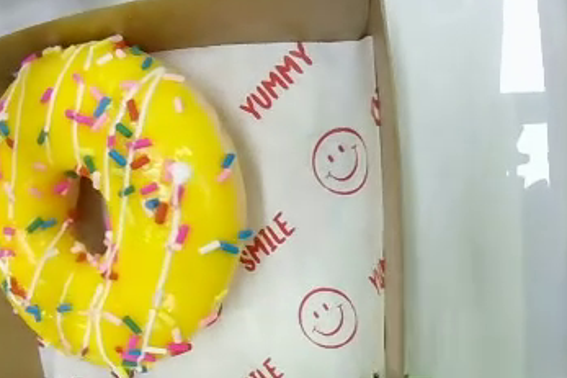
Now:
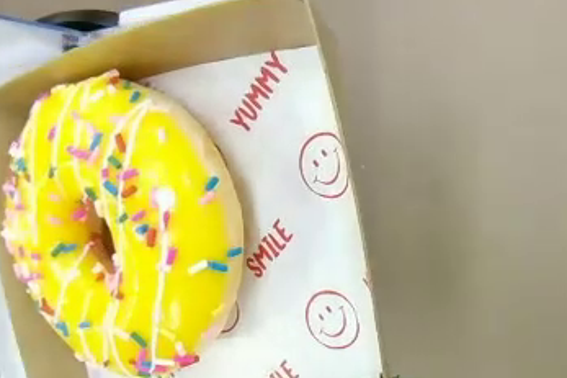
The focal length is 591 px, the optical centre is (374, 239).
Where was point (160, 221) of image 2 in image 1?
moved
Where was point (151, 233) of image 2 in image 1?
moved
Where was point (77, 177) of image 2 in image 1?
moved
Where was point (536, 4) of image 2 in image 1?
out of view
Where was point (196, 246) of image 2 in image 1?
moved
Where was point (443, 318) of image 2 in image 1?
out of view
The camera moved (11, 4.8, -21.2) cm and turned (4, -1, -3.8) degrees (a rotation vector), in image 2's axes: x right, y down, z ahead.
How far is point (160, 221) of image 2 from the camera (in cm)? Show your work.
Match in image 1: it moved, so can't triangulate
Depth by eye ~ 14.5 cm
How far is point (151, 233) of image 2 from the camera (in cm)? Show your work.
Match in image 1: it moved, so can't triangulate
Depth by eye ~ 14.6 cm
